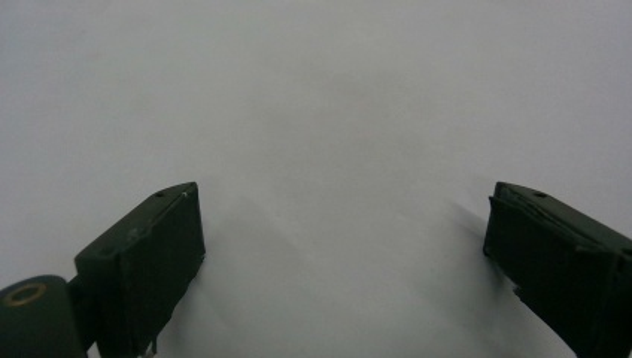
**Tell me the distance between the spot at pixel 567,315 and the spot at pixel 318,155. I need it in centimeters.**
The distance is about 7.9 centimeters.

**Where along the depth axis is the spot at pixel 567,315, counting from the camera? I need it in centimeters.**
The camera is 6.4 centimeters from the spot at pixel 567,315.

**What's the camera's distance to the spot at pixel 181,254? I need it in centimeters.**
It's about 7.7 centimeters away.

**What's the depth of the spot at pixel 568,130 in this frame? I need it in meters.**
Around 0.118 meters.

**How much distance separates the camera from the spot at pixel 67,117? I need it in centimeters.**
Maybe 12.3 centimeters.

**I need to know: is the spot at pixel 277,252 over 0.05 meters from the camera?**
yes

